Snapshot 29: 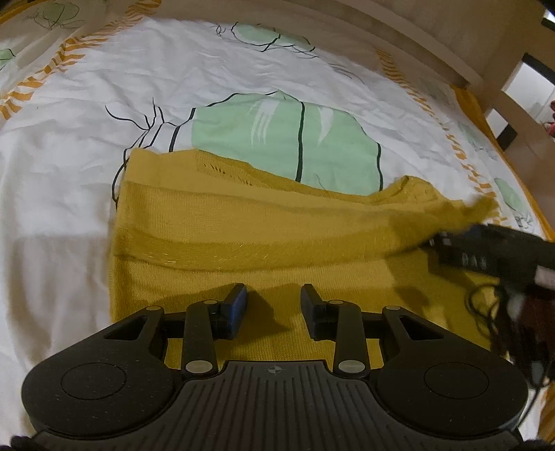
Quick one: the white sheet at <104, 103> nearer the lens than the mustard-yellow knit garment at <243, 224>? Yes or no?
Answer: No.
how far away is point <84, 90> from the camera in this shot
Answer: ~21.2 centimeters.
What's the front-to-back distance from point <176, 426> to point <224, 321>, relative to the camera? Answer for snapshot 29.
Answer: ~5.7 centimeters.
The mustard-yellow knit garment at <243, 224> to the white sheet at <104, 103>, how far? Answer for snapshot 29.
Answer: ~22.2 centimeters.
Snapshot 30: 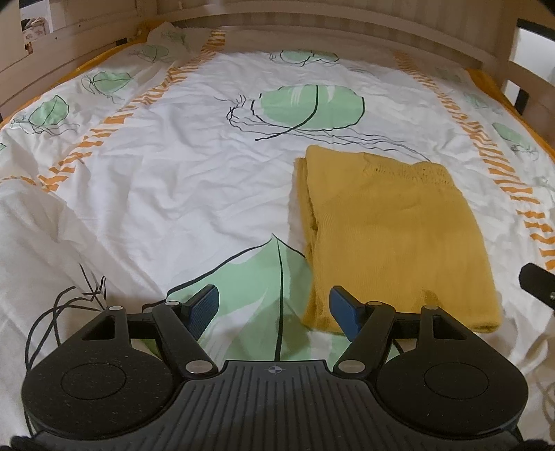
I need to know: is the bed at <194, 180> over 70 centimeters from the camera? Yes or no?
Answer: No.
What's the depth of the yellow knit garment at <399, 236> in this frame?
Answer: ~20.6 centimeters.
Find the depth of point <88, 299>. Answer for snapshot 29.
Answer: ~11.4 centimeters.
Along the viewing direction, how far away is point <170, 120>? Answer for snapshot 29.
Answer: ~22.7 centimeters.
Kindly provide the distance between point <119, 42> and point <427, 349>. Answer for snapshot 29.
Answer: ~55.5 centimeters.
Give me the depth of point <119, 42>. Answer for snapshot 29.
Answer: ~30.6 centimeters.
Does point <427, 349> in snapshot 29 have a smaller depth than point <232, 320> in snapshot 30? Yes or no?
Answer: Yes.
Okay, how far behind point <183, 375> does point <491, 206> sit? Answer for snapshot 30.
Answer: ~21.3 centimeters.
